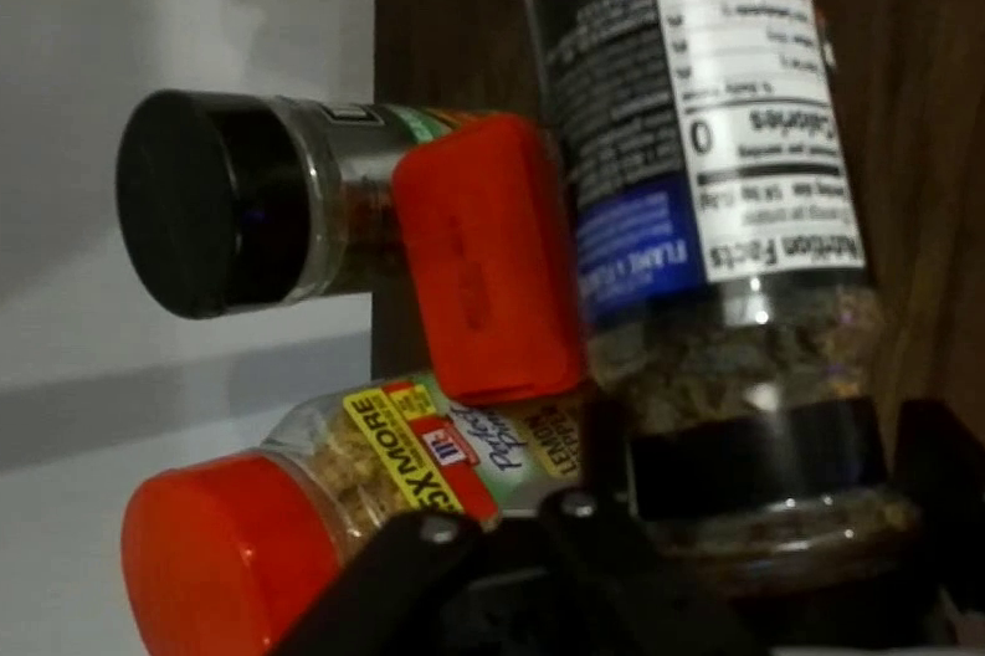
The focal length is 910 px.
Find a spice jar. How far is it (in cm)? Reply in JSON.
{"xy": [246, 526], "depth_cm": 18.4}
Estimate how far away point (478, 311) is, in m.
0.219
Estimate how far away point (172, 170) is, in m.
0.218
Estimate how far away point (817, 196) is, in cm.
14.0
